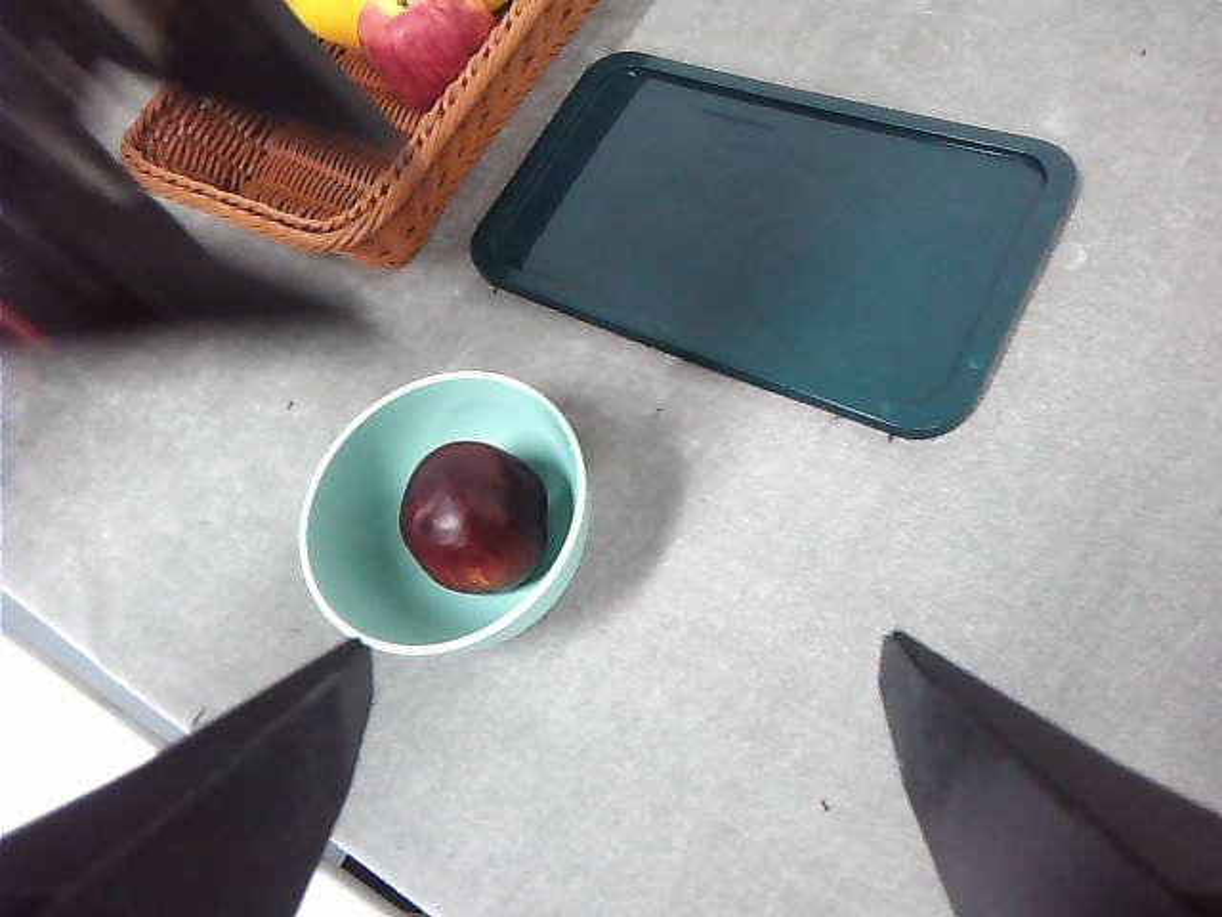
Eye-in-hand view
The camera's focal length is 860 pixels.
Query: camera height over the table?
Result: 0.346 m
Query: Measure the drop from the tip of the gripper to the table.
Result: 0.225 m
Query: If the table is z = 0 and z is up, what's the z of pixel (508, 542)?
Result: 0.043 m
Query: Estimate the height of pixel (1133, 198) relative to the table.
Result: 0.000 m
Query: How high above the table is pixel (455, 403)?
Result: 0.038 m
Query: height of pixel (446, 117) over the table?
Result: 0.063 m
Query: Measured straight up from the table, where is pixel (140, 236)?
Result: 0.205 m
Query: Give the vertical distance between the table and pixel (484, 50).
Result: 0.062 m
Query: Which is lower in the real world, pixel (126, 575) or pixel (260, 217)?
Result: Pixel (126, 575)
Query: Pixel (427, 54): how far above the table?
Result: 0.062 m
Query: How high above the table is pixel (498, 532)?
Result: 0.048 m
